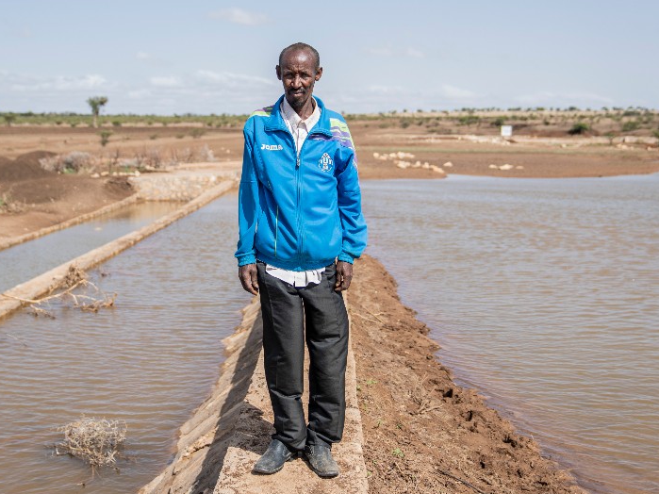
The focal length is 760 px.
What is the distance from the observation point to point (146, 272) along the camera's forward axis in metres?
11.5

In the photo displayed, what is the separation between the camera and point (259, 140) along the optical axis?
10.8 feet

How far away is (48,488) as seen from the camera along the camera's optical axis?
15.6 feet

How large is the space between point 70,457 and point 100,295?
16.0 feet

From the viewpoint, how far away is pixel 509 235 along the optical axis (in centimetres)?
1572

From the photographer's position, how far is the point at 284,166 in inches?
129

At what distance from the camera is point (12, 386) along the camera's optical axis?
6.47m

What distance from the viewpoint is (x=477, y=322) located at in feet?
29.5

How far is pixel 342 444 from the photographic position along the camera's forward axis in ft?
12.8

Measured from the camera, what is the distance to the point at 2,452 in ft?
17.1

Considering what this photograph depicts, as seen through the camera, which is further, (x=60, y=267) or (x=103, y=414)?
(x=60, y=267)

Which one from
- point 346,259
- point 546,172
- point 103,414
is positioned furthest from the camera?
point 546,172

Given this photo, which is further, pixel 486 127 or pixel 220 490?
pixel 486 127

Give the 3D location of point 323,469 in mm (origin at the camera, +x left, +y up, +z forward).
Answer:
(27, -1035, 3532)

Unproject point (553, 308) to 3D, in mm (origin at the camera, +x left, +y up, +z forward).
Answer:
(-2795, -768, 9549)

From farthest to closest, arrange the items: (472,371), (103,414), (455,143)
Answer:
(455,143) → (472,371) → (103,414)

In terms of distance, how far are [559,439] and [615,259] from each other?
8060 mm

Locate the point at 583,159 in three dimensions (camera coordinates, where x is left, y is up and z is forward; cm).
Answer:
(-1322, 456, 3989)

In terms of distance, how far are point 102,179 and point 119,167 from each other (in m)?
4.51

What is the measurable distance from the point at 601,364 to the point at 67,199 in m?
15.3

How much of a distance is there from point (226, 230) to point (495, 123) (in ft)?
197

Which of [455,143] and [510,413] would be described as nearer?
[510,413]

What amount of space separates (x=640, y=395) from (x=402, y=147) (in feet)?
136
